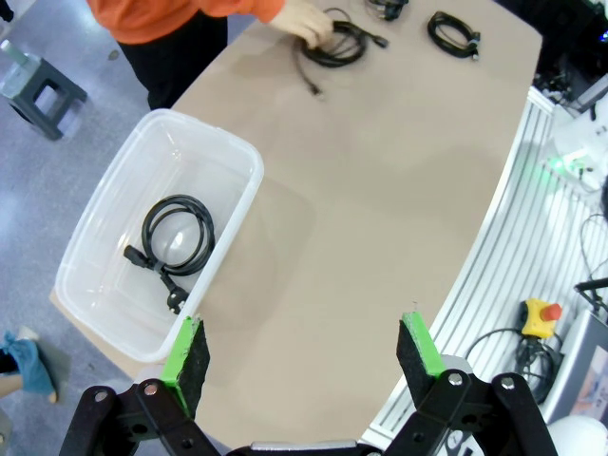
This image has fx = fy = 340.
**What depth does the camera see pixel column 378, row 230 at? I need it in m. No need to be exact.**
0.56

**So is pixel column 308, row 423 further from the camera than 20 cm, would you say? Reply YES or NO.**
YES

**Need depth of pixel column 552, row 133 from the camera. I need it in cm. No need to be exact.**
76

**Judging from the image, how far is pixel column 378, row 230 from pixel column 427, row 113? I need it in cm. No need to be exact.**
26

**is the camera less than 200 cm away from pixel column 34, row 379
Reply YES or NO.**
YES

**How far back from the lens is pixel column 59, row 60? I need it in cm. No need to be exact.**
167

